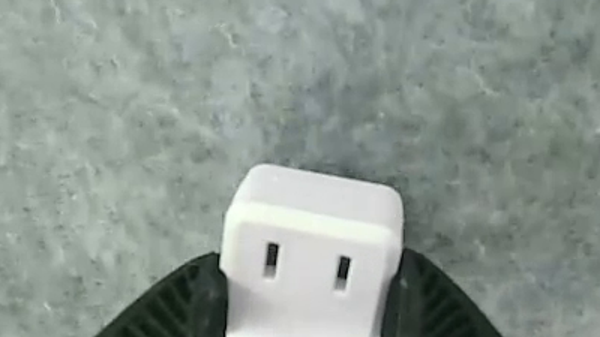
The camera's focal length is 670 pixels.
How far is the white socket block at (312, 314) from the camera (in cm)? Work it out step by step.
True span ≈ 2.7 cm
Edges: (230, 299), (380, 327)
Span in pixels = √((380 - 230)² + (327 - 299)²) = 153 px
Depth = focal length × true span / span in pixels = 670 × 2.7 / 153 = 11.8 cm
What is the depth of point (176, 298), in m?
0.109
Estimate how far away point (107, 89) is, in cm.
12.7
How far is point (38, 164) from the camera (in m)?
0.131
